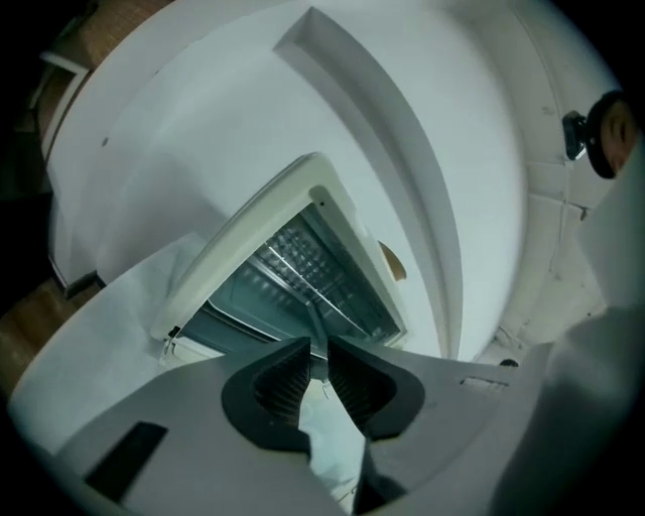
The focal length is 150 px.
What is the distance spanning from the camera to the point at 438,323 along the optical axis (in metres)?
1.052

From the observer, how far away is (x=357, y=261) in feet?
0.493

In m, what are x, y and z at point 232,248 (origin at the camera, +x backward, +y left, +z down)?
(-0.102, 0.067, -0.007)

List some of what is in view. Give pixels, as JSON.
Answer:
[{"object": "wire rack", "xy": [302, 264]}]

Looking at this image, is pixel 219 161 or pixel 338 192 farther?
pixel 219 161

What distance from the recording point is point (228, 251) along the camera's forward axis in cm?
10.2

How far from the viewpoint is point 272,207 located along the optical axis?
0.099 metres

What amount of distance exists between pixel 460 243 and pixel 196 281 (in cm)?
89.2

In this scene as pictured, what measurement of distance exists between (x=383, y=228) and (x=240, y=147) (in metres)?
0.593

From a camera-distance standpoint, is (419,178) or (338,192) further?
(419,178)

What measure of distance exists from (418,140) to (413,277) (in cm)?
64.7

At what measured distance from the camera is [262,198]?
95mm

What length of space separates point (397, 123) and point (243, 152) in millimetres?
532

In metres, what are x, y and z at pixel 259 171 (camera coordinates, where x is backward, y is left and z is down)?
(-0.415, 0.198, -0.269)

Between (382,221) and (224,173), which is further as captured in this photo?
(382,221)

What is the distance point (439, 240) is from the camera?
2.170ft

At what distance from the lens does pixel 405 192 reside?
1.884 ft

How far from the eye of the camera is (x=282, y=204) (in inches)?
3.94
